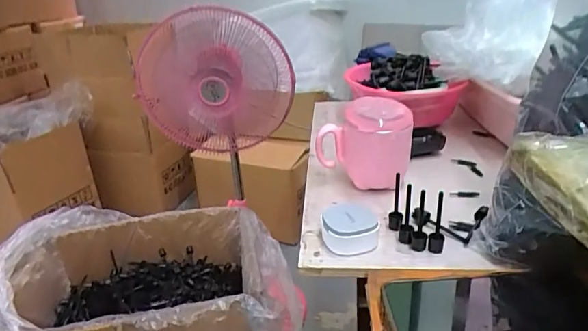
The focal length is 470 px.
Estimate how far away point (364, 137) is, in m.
0.51
